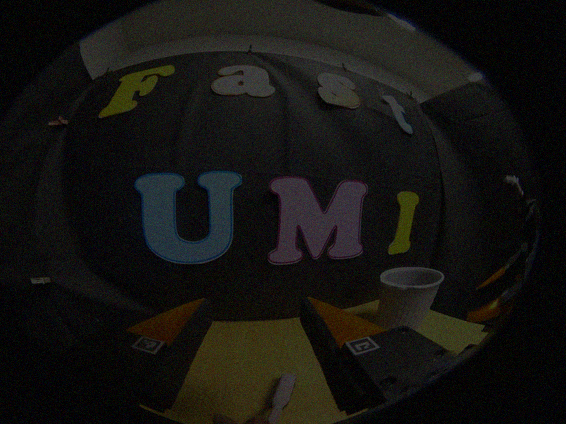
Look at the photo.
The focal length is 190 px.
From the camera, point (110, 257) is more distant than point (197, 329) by 30 cm.
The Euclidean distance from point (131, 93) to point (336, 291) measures 107 cm.
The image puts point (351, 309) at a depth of 63 cm.
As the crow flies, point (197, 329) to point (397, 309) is 54 cm.
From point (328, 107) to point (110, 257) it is 89 cm.
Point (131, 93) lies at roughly 35 cm from the camera.
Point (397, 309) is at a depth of 39 cm.
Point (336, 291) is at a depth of 60 cm.
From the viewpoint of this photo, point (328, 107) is 52 cm away.
